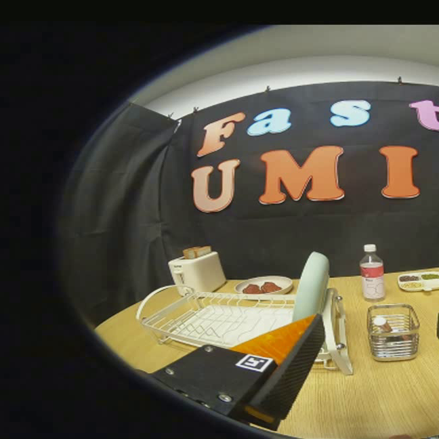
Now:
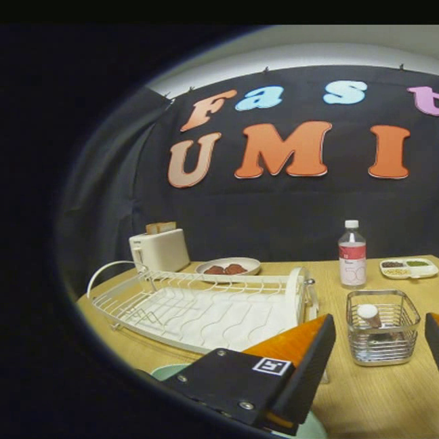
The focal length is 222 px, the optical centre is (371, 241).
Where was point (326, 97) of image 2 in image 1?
[333, 119]
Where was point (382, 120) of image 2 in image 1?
[389, 141]
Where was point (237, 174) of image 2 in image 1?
[262, 200]
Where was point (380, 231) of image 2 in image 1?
[396, 248]
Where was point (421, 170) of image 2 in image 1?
[430, 187]
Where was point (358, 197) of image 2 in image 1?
[375, 217]
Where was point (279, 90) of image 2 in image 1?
[286, 113]
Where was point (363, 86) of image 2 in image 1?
[366, 105]
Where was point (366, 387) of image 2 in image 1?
[383, 379]
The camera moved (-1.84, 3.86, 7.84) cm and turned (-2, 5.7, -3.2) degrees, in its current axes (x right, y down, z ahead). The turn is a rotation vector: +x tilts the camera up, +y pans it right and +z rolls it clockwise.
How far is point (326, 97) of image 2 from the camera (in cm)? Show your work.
Match in image 1: (333, 119)
Lens distortion: too large to triangulate
Estimated depth ≈ 67.0 cm
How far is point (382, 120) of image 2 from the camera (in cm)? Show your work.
Match in image 1: (389, 141)
Lens distortion: too large to triangulate
Estimated depth ≈ 73.1 cm
